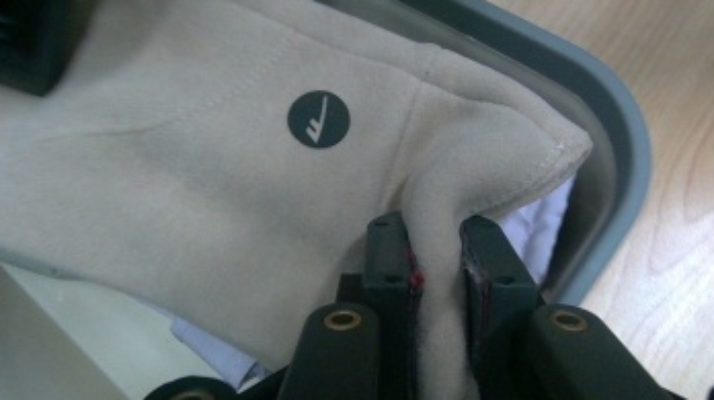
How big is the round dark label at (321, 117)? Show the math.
Physical span ≈ 1.7 cm
Edges: (300, 140), (339, 100)
Apparent span = √((339 − 300)² + (140 − 100)²) = 56 px
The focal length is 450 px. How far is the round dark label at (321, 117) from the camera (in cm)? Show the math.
Distance from the camera = focal length × physical span ÷ apparent span = 450 × 1.7 ÷ 56 = 13.7 cm
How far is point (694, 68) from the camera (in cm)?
20.7
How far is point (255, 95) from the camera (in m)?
0.143
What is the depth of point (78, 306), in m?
0.206
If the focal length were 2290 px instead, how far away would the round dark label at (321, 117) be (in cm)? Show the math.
Distance from the camera = focal length × physical span ÷ apparent span = 2290 × 1.7 ÷ 56 = 69.5 cm
